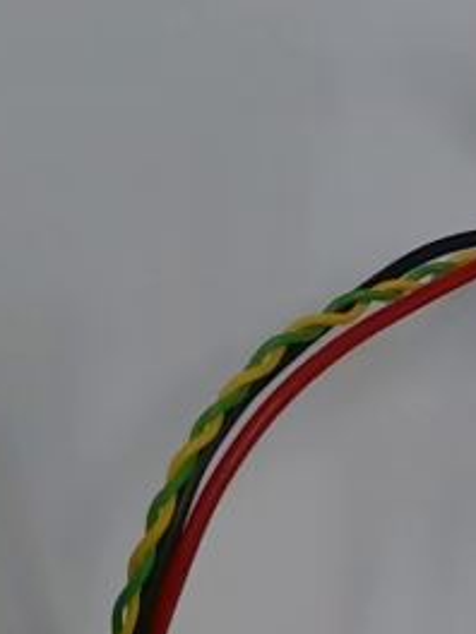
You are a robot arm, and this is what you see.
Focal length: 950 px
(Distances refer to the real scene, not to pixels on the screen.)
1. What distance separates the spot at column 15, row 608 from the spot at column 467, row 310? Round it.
Around 3 in.
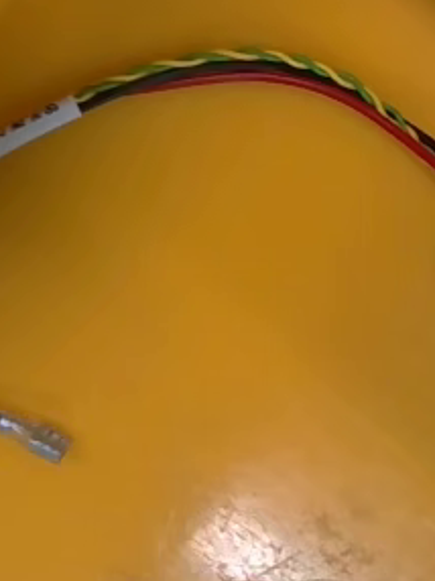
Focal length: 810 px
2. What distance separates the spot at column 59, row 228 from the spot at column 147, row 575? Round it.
Around 4 in.
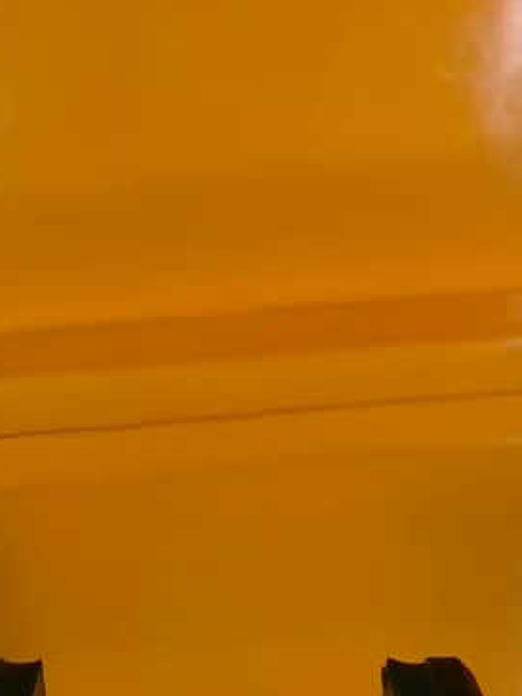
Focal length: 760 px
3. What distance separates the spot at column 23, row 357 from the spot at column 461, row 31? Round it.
Around 7 in.
